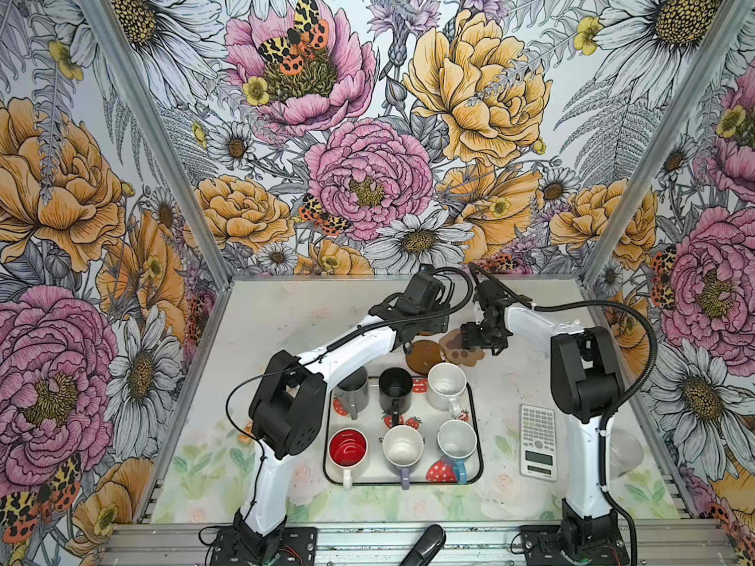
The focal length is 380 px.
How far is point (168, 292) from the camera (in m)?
0.973
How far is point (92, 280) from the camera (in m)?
0.731
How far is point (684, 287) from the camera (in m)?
0.879
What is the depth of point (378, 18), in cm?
76.9
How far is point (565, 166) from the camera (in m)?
1.001
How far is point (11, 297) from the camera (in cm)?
57.1
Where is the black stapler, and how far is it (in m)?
(434, 539), 0.709 m
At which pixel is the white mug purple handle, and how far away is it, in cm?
(402, 446), 87.8 cm
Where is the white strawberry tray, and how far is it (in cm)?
(423, 442), 80.3 cm
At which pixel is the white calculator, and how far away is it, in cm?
(538, 449), 86.8 cm
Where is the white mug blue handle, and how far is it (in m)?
(456, 439), 0.865 m
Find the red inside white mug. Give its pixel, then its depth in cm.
(347, 448), 86.0 cm
